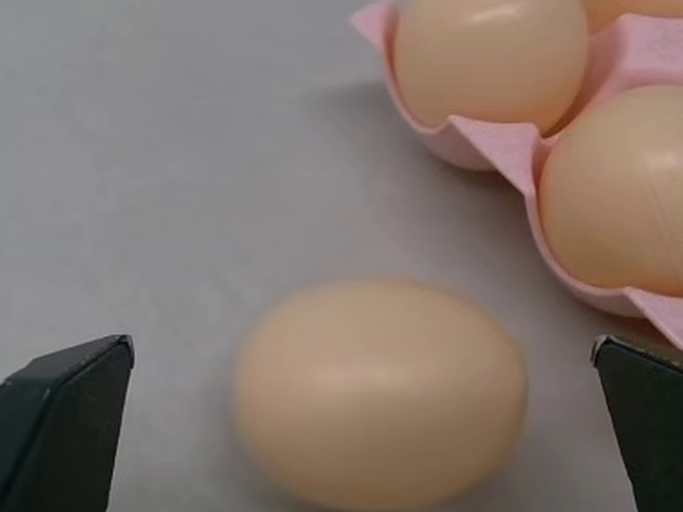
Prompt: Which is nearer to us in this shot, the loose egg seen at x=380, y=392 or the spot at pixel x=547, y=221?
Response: The loose egg seen at x=380, y=392.

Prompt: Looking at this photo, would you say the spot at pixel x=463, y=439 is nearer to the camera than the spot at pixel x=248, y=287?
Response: Yes.

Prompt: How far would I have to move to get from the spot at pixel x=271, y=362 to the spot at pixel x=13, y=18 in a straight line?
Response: 13.3 centimeters.

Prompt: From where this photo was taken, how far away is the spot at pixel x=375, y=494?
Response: 10.3 centimeters.

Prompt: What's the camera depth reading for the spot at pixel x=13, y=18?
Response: 18.3 centimeters.

